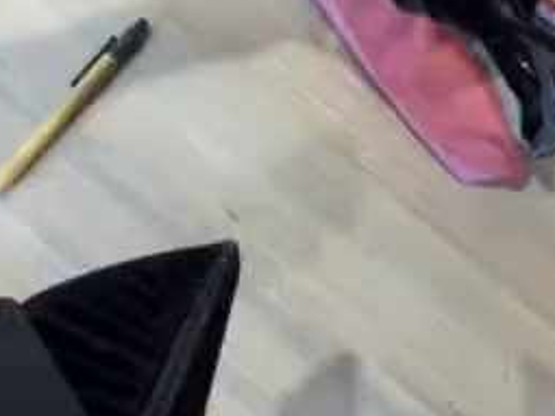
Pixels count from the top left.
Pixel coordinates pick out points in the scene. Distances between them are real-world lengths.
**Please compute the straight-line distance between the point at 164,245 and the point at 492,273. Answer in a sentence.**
Taking depth into account, the point at 164,245 and the point at 492,273 are 21.2 centimetres apart.

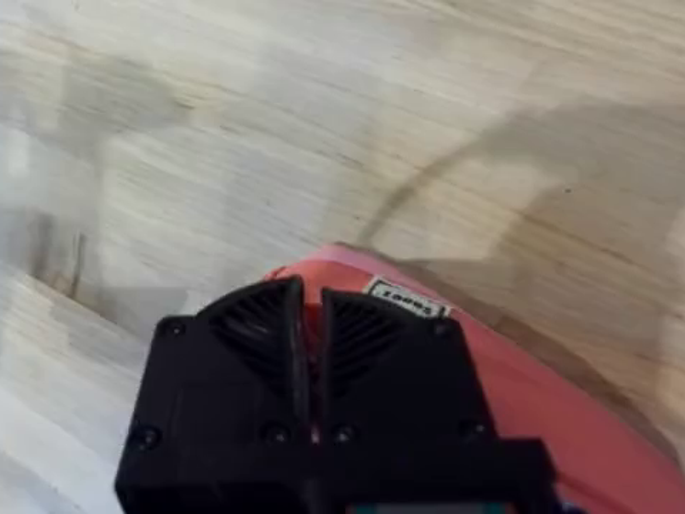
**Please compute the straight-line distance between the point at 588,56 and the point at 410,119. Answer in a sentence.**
Taking depth into account, the point at 588,56 and the point at 410,119 are 8.0 centimetres apart.

